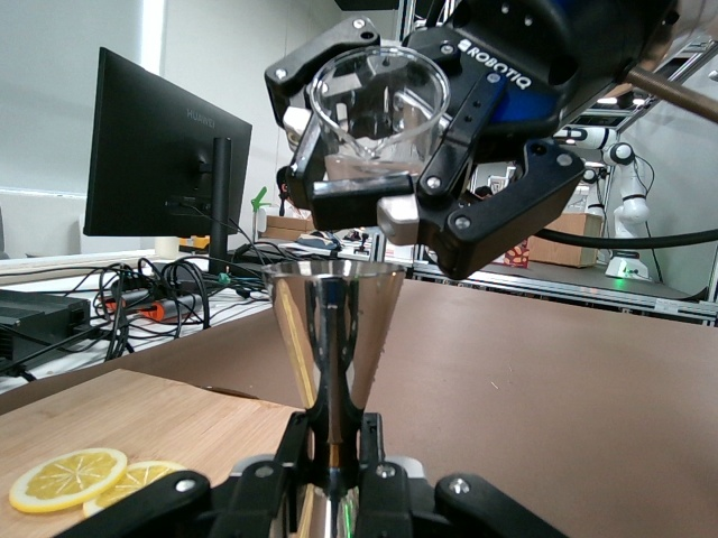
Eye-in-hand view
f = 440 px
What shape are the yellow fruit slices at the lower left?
round
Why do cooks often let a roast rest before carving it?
Resting helps the meat hold on to its juices when it is cut.
What's the distance to the surface at (402, 203) from the camera position, in centimeters?
about 16.6 centimeters
How far from the camera would you say the steel double-cone measuring cup at pixel (334, 325) is, in centimeters?
about 11.6 centimeters
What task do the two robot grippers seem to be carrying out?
pouring a drink into a jigger
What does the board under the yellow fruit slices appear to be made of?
wood
For this image, determine the depth of the surface at (92, 453). Report lengths in centimeters.
about 28.7 centimeters
